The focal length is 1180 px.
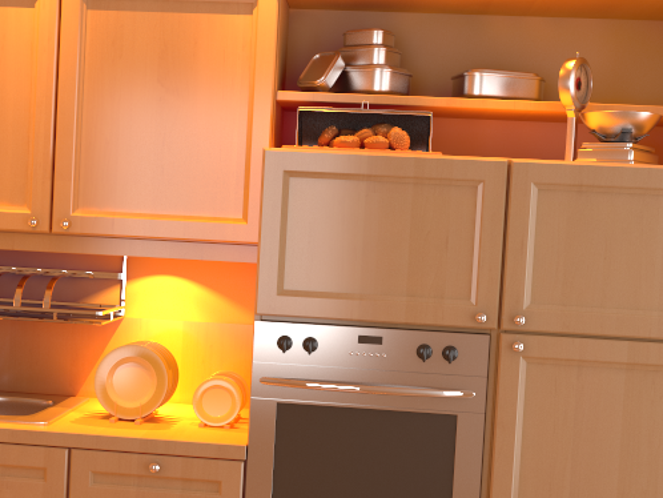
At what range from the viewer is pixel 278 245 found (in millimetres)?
2911

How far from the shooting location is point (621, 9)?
10.9ft

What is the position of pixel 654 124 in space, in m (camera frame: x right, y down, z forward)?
(0.79, -0.30, 2.98)

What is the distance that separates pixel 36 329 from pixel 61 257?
23cm

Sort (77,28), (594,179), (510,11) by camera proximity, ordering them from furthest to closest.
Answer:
(510,11) > (77,28) > (594,179)

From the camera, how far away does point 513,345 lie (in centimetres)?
287

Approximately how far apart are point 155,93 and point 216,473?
104 centimetres

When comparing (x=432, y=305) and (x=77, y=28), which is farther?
(x=77, y=28)

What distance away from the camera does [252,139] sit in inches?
125

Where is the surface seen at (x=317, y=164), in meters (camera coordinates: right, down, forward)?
(-0.04, -0.21, 2.90)

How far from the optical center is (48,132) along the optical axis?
320 cm

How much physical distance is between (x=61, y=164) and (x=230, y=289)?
65 cm

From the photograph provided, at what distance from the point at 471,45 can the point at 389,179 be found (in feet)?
2.50

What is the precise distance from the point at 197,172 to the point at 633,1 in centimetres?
124

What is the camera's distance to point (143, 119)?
3200mm

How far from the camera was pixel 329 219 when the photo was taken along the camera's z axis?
292 centimetres

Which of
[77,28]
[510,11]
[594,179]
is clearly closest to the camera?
[594,179]

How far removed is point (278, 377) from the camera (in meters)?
2.92

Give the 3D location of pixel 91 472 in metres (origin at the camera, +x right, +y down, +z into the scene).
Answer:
(-0.61, 0.56, 2.94)

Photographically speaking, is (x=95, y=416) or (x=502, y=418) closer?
(x=502, y=418)

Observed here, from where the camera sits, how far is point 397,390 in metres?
2.87

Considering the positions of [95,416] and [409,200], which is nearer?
[409,200]

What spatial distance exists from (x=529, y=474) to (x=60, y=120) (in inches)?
60.9
